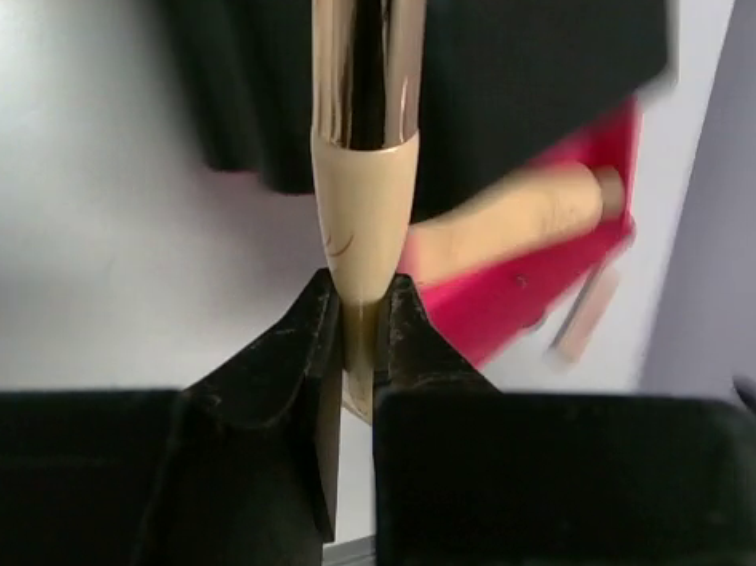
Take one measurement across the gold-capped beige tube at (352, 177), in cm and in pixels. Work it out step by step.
Physical size ≈ 1.7 cm
Opposite edges: (314, 177), (414, 177)
Apparent size = 414 − 314 = 100 px
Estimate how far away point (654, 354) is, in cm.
80.4
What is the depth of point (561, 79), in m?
0.235
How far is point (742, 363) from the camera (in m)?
0.733
